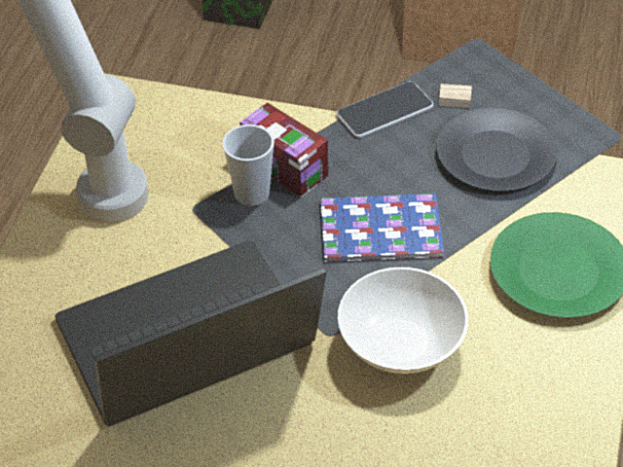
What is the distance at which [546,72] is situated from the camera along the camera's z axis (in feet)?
11.63

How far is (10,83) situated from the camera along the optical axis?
355.0 cm

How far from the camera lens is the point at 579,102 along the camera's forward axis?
136.34 inches

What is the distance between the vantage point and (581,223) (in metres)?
2.01

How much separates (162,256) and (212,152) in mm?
230

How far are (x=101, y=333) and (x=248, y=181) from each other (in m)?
0.32

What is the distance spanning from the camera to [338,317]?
1.84 metres

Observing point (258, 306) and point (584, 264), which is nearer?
point (258, 306)

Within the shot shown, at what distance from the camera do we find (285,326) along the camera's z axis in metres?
1.79

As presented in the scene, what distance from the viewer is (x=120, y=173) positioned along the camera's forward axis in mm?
2012

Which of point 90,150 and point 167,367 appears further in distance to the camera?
point 90,150

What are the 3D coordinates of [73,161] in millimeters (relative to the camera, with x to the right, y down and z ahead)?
(-381, -116, 2140)

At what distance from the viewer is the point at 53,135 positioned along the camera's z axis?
134.33 inches

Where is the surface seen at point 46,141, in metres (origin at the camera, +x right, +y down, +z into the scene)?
(-0.674, -0.234, 3.398)

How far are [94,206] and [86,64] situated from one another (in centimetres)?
25.4

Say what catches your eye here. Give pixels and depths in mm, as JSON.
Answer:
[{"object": "laptop", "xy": [193, 341], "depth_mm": 1700}]

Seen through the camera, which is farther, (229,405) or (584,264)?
(584,264)

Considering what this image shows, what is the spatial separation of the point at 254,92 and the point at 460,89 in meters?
1.36
